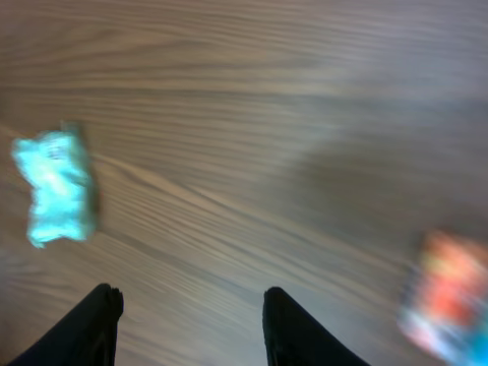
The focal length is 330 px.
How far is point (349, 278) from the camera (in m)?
0.25
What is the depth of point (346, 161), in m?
0.24
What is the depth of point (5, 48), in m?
0.36
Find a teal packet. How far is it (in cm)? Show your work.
Position in the image: (51, 157)
Edges: (46, 133), (66, 237)
Size in pixels = sqrt((66 - 46)^2 + (237 - 133)^2) = 106 px
Physical size: about 10.6 cm
Distance from the camera = focal length * physical size / size in pixels = 330 * 10.6 / 106 = 33.0 cm
